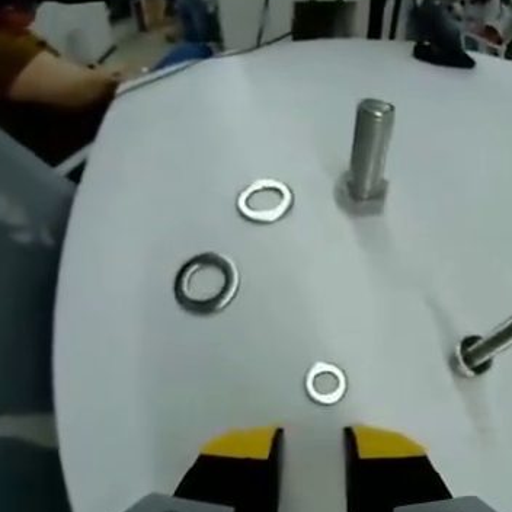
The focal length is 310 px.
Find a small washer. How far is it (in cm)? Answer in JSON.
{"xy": [328, 399], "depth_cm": 13.0}
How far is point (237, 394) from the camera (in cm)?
13.2
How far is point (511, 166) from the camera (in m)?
0.21
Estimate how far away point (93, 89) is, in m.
0.39
